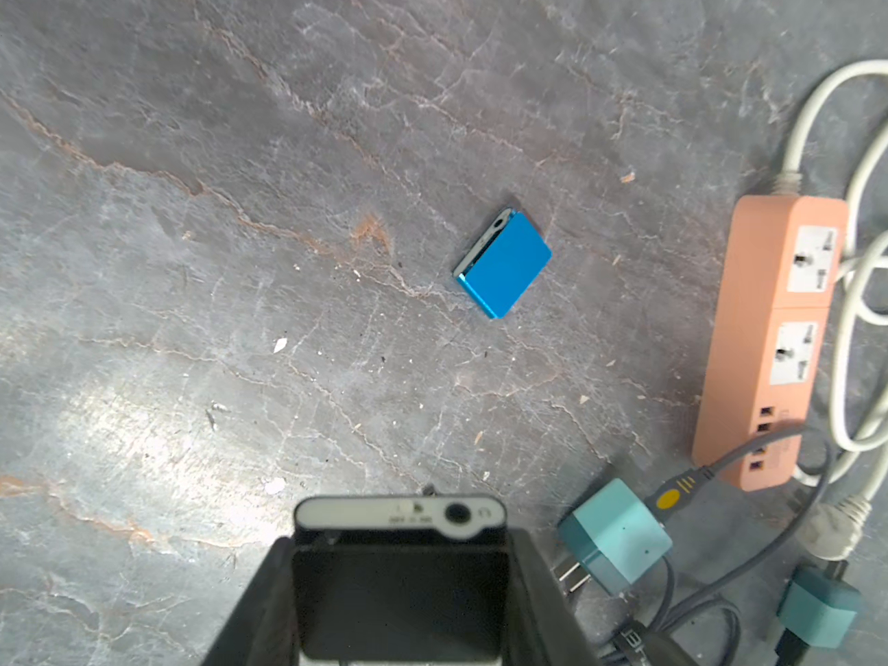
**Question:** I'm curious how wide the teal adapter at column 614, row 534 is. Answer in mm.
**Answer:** 46

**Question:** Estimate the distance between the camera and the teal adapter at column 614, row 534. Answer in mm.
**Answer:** 237

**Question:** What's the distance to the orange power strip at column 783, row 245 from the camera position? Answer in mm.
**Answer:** 240

